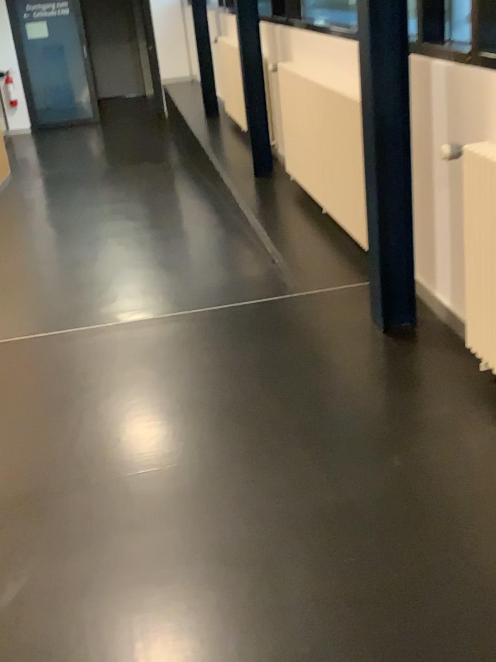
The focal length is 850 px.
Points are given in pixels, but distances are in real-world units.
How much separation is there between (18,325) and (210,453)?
5.31ft

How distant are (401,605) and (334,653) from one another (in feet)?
0.71

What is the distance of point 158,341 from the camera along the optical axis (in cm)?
364

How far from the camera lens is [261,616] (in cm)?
204

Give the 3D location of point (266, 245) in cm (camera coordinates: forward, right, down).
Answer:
(459, 10, -47)

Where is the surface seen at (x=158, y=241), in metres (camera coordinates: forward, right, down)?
(4.91, -0.52, -0.52)

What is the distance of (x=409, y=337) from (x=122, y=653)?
1844mm

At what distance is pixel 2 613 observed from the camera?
215 cm

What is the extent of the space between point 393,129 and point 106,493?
1.74 metres

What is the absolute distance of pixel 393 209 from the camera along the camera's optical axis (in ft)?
11.1

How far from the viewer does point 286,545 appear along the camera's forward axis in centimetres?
228

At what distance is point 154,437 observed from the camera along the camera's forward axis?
2889 millimetres

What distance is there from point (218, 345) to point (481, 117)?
1386 millimetres

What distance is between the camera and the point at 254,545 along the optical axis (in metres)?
2.30

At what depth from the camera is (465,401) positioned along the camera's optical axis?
113 inches

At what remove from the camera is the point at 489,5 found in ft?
9.23

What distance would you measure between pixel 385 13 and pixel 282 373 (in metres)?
1.40

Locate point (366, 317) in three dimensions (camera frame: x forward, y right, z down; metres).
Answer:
(3.64, 0.51, -0.06)
